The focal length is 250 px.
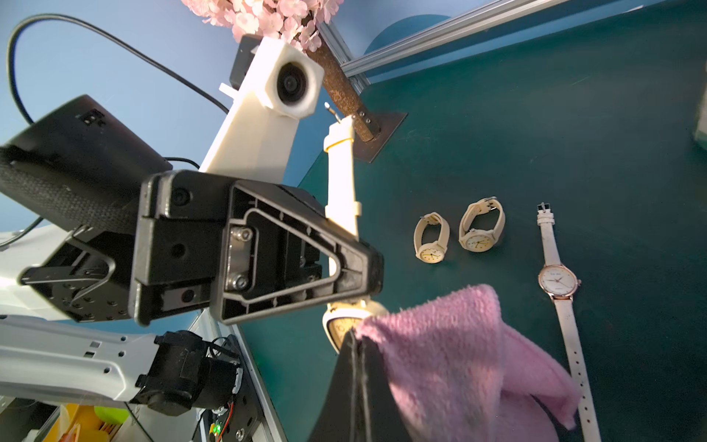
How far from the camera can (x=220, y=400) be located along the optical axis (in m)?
0.389

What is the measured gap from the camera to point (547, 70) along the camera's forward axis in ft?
1.345

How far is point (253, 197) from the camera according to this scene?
12.5 centimetres

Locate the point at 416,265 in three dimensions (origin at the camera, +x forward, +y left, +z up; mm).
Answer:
(351, -90, -77)

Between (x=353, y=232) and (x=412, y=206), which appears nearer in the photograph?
(x=353, y=232)

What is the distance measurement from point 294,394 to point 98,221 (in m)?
0.319

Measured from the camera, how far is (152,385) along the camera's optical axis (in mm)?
324

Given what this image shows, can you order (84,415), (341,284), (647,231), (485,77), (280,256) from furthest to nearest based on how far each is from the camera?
(84,415), (485,77), (647,231), (280,256), (341,284)

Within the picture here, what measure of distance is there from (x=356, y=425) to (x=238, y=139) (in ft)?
0.397

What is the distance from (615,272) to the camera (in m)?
0.226

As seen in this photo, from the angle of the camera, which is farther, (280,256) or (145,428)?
(145,428)

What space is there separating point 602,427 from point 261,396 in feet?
1.313

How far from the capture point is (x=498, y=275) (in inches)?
11.12

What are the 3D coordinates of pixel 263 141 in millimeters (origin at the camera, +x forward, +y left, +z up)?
(134, 48, 33)

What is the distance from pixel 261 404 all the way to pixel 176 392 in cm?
11.8

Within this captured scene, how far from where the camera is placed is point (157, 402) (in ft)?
1.076

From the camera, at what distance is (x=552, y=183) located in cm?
30.3
